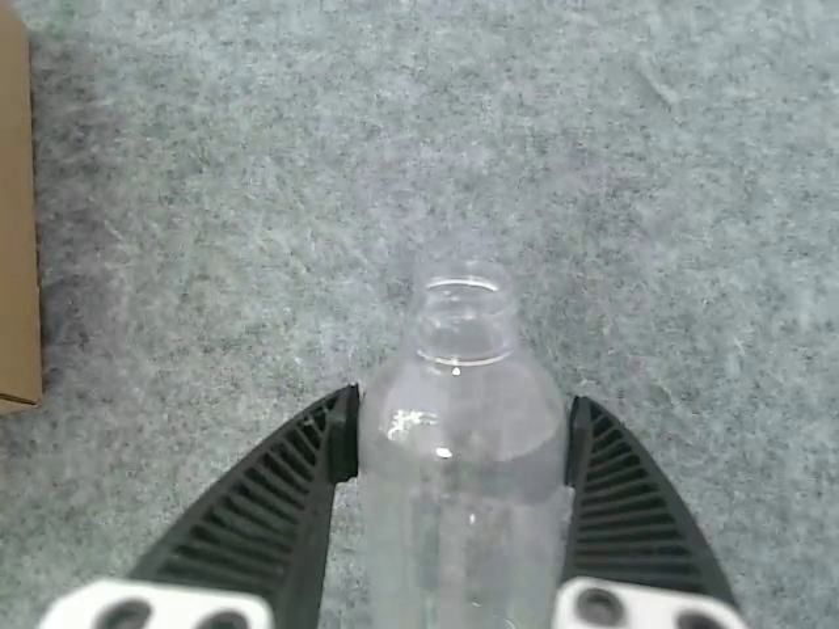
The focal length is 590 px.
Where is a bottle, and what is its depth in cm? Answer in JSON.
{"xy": [429, 475], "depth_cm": 12.8}
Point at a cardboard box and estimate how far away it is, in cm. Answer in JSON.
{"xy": [19, 265], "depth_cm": 19.1}
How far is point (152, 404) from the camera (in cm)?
19.3
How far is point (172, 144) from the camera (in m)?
0.227
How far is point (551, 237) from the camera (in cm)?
21.9
